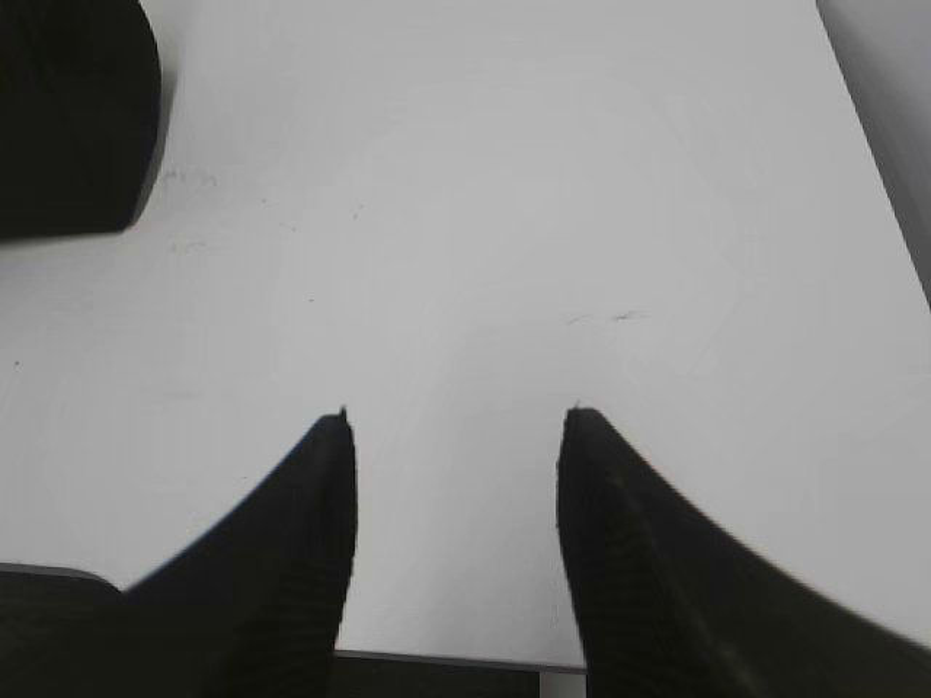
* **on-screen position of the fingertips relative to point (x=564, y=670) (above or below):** above
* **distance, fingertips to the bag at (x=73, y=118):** 0.338 m
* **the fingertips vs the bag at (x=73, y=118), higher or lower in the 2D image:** lower
